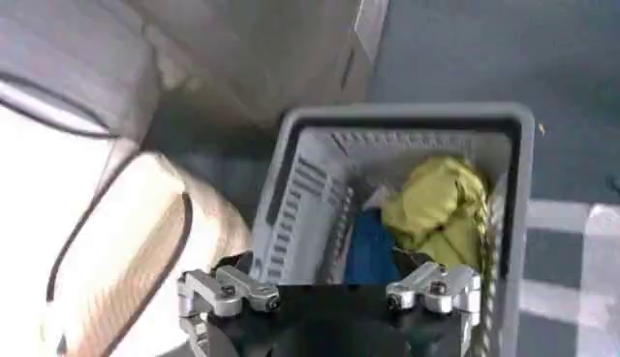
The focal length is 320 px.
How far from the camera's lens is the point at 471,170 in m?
0.501

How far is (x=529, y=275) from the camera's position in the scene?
1.898ft
